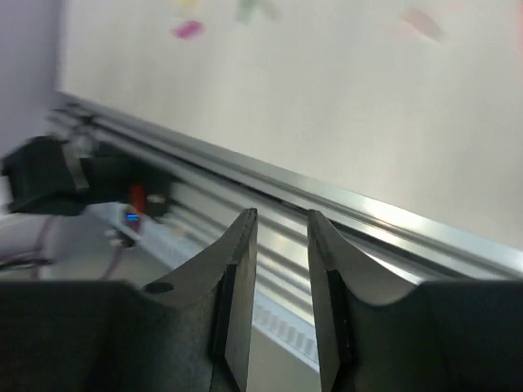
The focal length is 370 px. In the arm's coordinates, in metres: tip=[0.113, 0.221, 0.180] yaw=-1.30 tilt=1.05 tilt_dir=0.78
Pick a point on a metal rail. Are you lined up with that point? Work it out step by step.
Metal rail: pixel (406, 233)
Where the gripper would land if lowered straight down: (429, 194)
Error right in the picture: about -0.018 m
Error up in the picture: about -0.032 m
Picture right, in the arm's axes = (cos(yaw), sin(yaw)) = (cos(-1.30), sin(-1.30)) = (0.267, -0.964)
Picture up, in the arm's axes = (-sin(yaw), cos(yaw)) = (0.964, 0.267)
Move = error right * picture right + error up * picture up = -0.018 * (0.267, -0.964) + (-0.032) * (0.964, 0.267) = (-0.036, 0.009) m
Target = tip + move = (0.113, 0.221) + (-0.036, 0.009) = (0.077, 0.230) m
Distance to move = sqrt((-0.036)^2 + 0.009^2) = 0.037 m
Lined up (within 0.02 m)? 0.037 >= 0.02, so no
